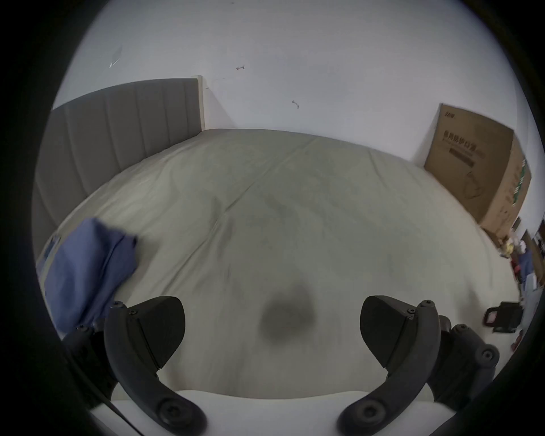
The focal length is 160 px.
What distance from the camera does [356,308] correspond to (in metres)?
0.140

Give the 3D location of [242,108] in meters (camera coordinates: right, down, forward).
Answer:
(-0.182, -0.655, 0.802)

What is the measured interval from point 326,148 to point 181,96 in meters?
0.777

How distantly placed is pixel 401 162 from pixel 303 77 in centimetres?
68.9

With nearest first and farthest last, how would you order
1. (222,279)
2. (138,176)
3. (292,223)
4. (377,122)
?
(222,279) < (292,223) < (138,176) < (377,122)

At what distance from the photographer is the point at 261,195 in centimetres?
29.1

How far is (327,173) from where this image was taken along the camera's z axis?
38.5cm

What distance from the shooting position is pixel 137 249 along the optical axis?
0.576ft

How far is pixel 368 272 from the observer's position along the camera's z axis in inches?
6.83

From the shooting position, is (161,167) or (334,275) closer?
(334,275)

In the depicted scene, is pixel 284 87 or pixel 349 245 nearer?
pixel 349 245

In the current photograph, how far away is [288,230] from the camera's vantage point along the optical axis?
8.83 inches

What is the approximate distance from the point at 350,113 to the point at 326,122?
15.2cm

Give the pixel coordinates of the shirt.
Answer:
(88, 271)

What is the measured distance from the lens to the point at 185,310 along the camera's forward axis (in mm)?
128

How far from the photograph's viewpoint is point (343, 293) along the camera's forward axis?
0.505 ft

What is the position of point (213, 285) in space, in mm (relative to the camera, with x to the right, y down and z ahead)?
(-63, 71, 155)

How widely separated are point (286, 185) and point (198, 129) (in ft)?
2.782
